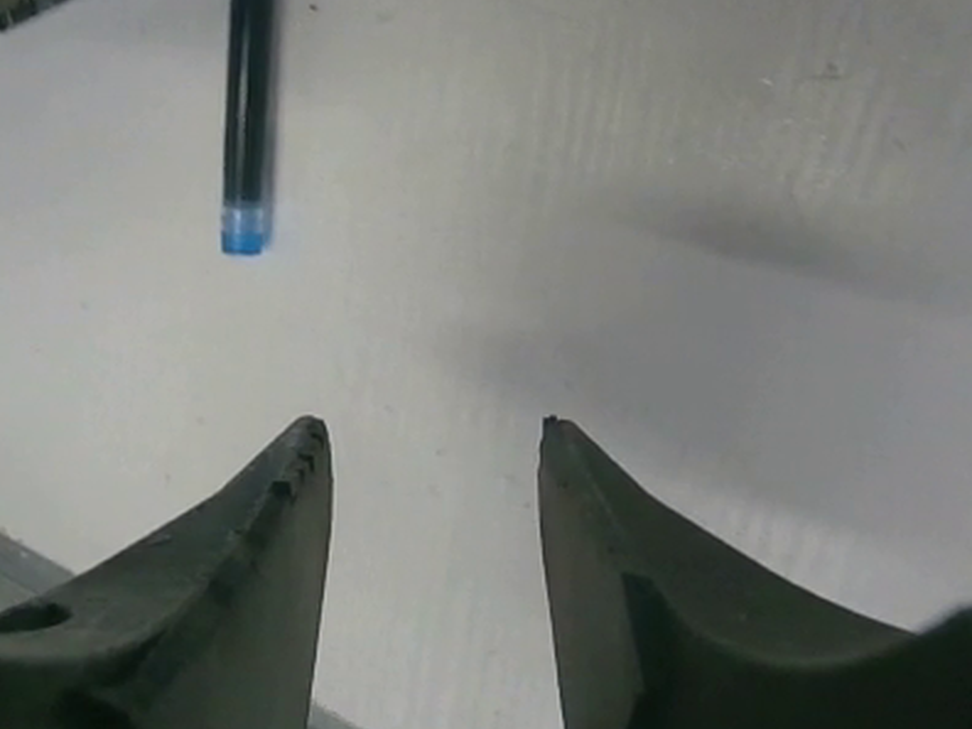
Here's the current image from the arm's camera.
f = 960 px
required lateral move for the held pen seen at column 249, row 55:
Left
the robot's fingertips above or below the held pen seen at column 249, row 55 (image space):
Below
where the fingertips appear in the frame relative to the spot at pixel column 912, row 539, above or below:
Above
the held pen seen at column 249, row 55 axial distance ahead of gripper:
0.096 meters
